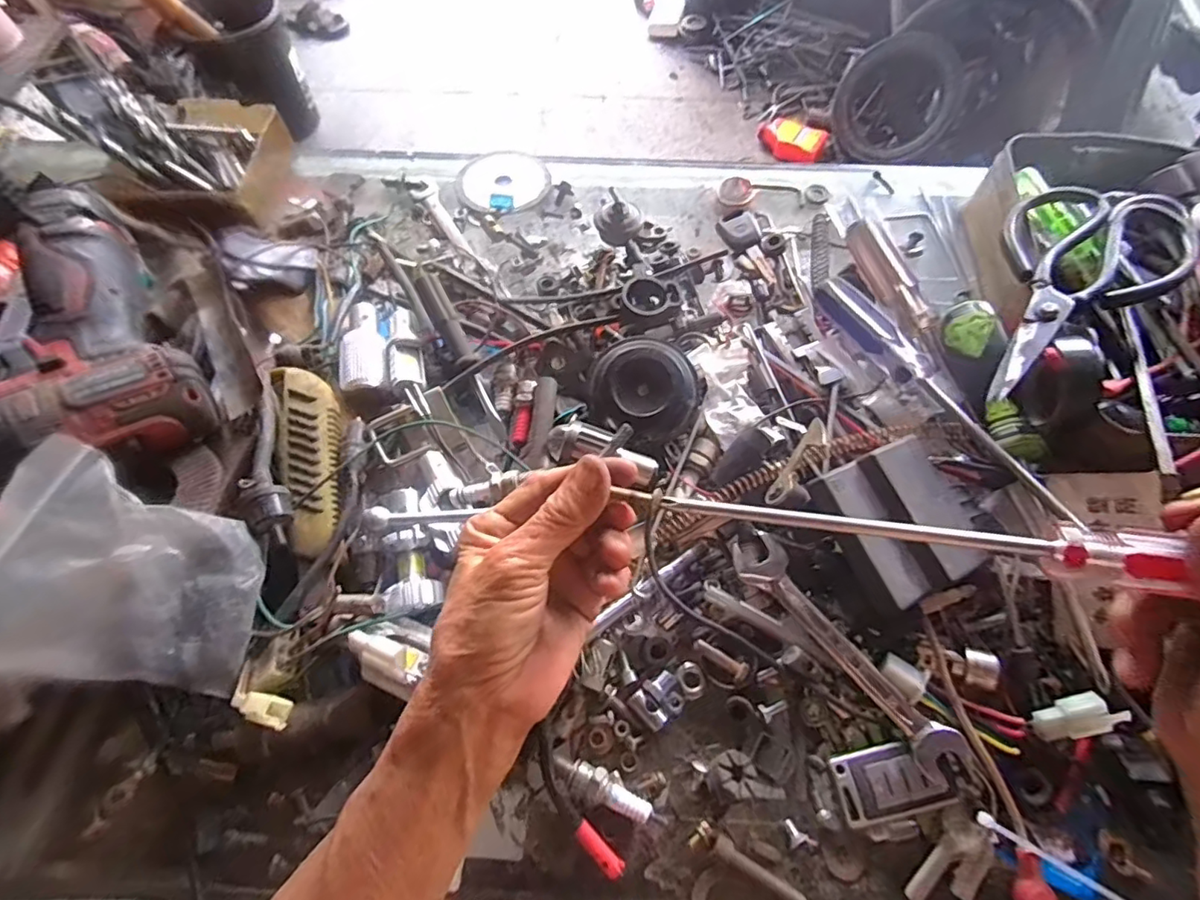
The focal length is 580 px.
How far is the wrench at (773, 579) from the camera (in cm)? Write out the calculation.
Edges: (741, 525), (969, 769)
Physical size across the line of sight ≈ 17.6 cm
Size in pixels = √((969 − 741)² + (769 − 525)²) = 334 px
Distance = focal length × physical size / size in pixels = 580 × 17.6 / 334 = 30.6 cm
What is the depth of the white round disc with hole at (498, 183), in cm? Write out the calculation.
Edges: (456, 183), (551, 183)
Physical size across the line of sight ≈ 7.8 cm
Size in pixels = 551 − 456 = 95 px
Distance = focal length × physical size / size in pixels = 580 × 7.8 / 95 = 47.6 cm
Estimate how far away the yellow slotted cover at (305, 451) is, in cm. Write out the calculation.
Edges: (303, 369), (310, 559)
Physical size across the line of sight ≈ 11.3 cm
Size in pixels = √((310 − 303)² + (559 − 369)²) = 190 px
Distance = focal length × physical size / size in pixels = 580 × 11.3 / 190 = 34.5 cm
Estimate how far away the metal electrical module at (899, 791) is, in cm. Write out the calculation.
Edges: (845, 822), (955, 792)
Physical size across the line of sight ≈ 5.6 cm
Size in pixels = √((955 − 845)² + (822 − 792)²) = 114 px
Distance = focal length × physical size / size in pixels = 580 × 5.6 / 114 = 28.5 cm
